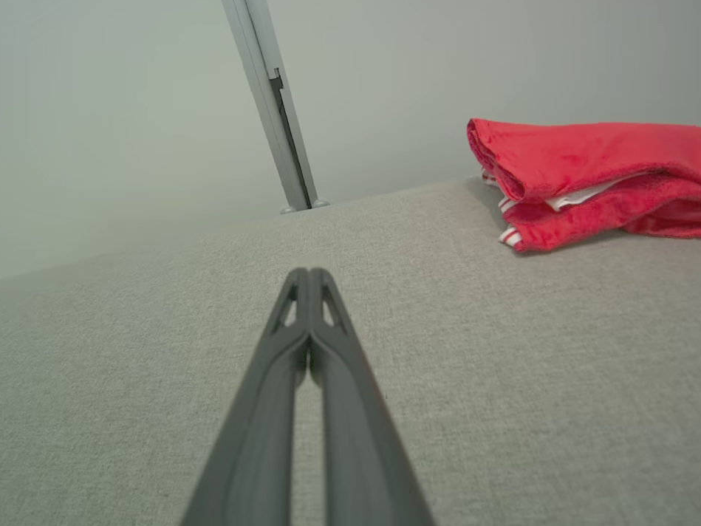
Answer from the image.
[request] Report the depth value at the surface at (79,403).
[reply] 241 millimetres.
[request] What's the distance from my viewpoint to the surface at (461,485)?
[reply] 171 millimetres.
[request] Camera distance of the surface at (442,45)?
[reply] 608 millimetres.
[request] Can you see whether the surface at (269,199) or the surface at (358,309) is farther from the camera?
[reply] The surface at (269,199).
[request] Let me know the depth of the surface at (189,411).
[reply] 222 millimetres.
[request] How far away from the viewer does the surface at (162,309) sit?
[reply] 318 millimetres.
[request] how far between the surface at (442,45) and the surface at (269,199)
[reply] 420 millimetres.
